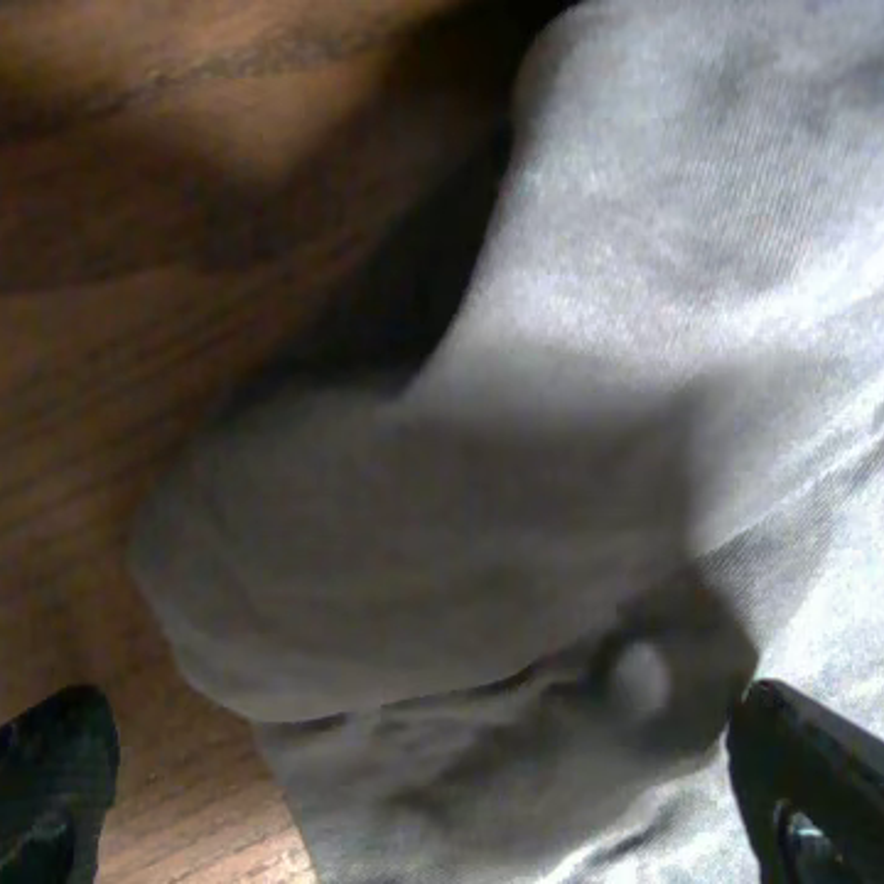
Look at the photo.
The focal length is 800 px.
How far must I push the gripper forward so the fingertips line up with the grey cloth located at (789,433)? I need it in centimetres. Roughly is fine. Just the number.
2
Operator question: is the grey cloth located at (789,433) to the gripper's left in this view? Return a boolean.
false
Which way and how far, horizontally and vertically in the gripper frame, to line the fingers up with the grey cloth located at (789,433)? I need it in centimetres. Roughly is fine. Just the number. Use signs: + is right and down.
5, -3
